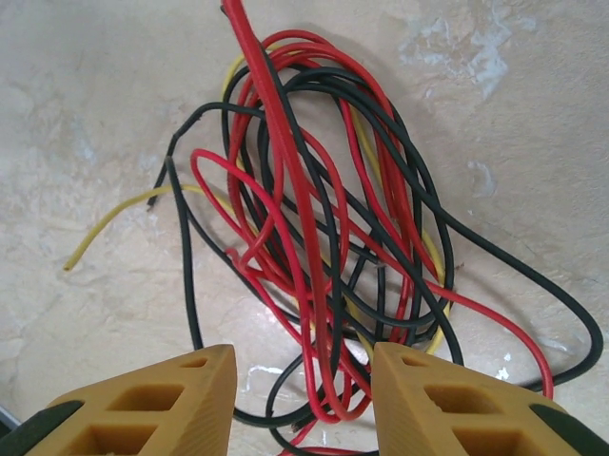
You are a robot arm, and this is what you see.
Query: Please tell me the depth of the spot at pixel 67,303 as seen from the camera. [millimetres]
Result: The depth is 248 millimetres.
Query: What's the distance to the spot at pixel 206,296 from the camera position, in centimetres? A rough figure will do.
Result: I'd estimate 20 centimetres.
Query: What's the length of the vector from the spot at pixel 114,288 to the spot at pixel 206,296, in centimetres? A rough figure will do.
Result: About 7 centimetres apart.
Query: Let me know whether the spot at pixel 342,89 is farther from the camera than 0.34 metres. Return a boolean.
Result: False
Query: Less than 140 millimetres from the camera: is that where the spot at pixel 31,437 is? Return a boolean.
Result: True
